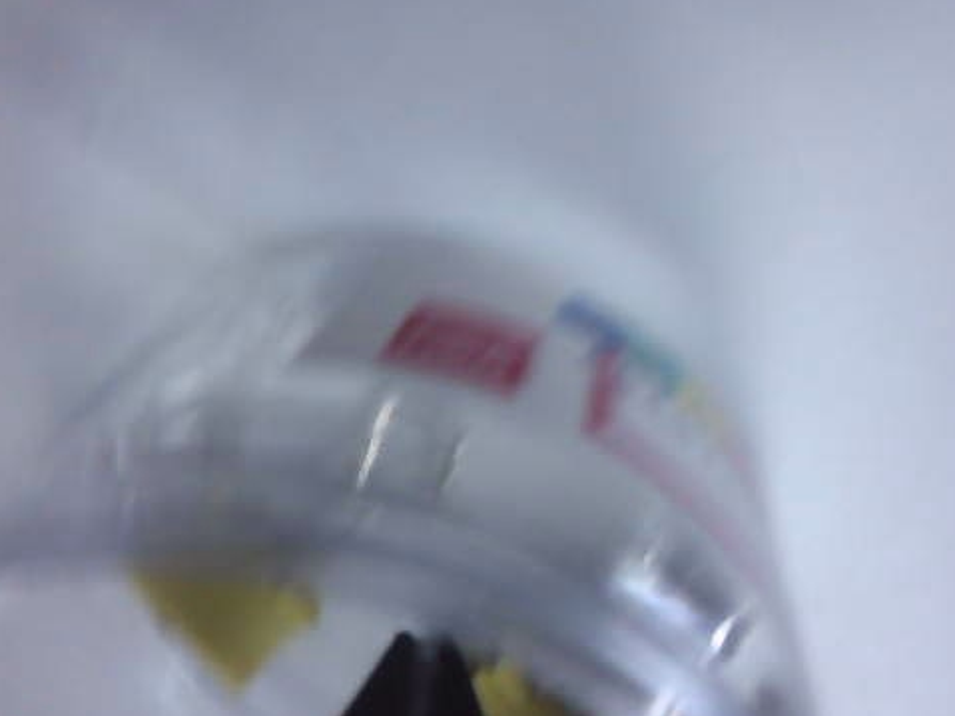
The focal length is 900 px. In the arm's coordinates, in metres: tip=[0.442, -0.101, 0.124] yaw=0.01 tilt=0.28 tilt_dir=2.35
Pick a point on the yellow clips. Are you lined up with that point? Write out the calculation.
Yellow clips: pixel (230, 619)
Going straight down, the gripper lands at: (467, 572)
Offset right in the image ≈ -0.037 m
Offset up in the image ≈ -0.021 m
Image right, in the arm's axes = (cos(yaw), sin(yaw)) = (cos(0.01), sin(0.01)) = (1.000, 0.010)
Image up, in the arm's axes = (-sin(yaw), cos(yaw)) = (-0.010, 1.000)
Move = offset right · image right + offset up · image up = -0.037 · (1.000, 0.010) + (-0.021) · (-0.010, 1.000) = (-0.037, -0.021) m
Goal = tip + move = (0.442, -0.101) + (-0.037, -0.021) = (0.405, -0.122) m
Distance to move = √((-0.037)² + (-0.021)²) = 0.043 m
Lined up (within 0.02 m)? 0.043 ≥ 0.02, so no
